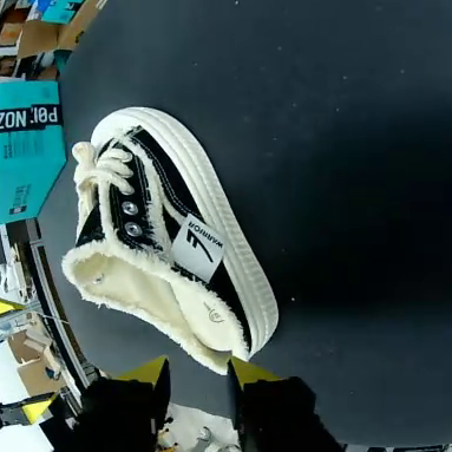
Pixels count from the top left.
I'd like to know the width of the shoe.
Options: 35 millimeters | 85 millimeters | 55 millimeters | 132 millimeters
132 millimeters
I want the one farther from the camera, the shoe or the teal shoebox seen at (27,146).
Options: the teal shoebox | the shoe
the teal shoebox
